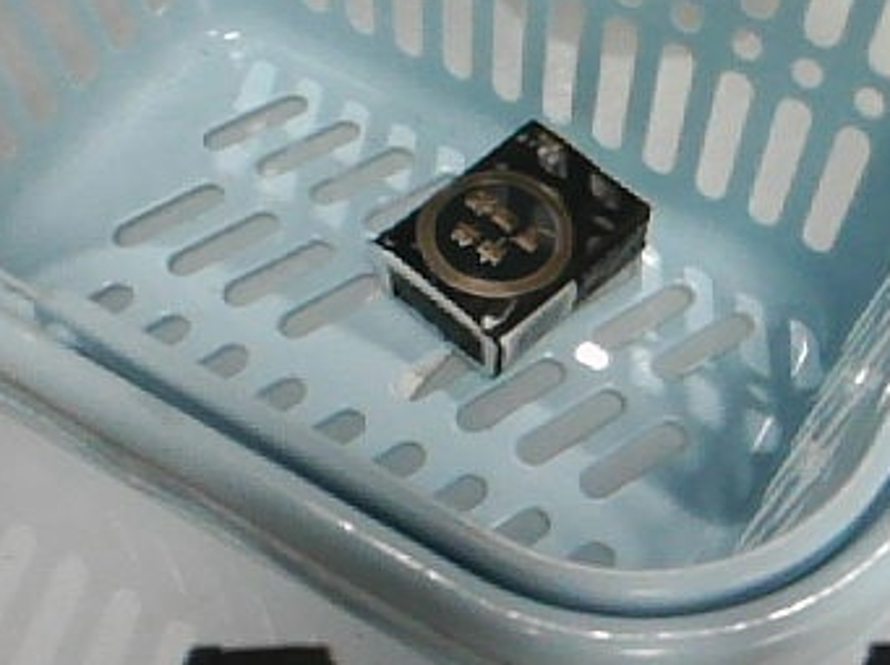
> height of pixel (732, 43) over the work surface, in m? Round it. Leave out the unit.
0.09
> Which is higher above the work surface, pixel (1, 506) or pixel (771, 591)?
pixel (771, 591)
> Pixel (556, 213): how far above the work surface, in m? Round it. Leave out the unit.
0.03
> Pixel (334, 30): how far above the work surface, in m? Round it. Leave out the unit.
0.02
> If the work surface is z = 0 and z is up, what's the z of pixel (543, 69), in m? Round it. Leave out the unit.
0.05
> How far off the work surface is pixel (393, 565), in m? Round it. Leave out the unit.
0.19
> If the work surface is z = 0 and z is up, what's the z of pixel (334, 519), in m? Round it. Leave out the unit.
0.19
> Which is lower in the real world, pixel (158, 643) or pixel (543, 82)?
pixel (158, 643)
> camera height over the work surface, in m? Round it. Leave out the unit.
0.37
